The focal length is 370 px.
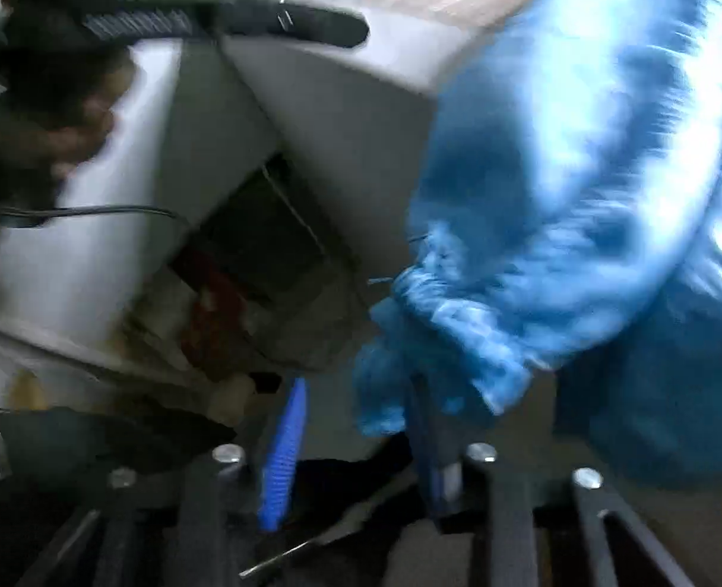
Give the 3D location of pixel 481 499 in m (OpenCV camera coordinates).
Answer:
(0.024, 0.041, 0.062)

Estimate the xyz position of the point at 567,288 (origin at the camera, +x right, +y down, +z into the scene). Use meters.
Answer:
(0.066, -0.001, 0.103)

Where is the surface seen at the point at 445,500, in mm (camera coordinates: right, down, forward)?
(17, 42, 64)

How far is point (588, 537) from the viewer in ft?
0.151

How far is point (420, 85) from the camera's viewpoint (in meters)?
0.205

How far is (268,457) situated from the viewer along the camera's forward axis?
76 millimetres

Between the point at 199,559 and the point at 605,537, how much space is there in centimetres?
7.2

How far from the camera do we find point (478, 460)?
7.0 centimetres

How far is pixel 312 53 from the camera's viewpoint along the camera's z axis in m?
0.263

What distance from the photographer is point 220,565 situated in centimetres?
4.4

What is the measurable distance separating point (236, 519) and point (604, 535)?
2.85 inches

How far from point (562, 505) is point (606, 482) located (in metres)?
0.014

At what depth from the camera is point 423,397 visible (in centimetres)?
9.7

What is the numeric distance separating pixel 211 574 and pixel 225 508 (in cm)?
1.8

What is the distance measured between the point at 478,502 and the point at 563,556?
2.4 cm

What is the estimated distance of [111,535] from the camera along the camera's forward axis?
0.046 m

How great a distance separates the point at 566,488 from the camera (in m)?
0.062
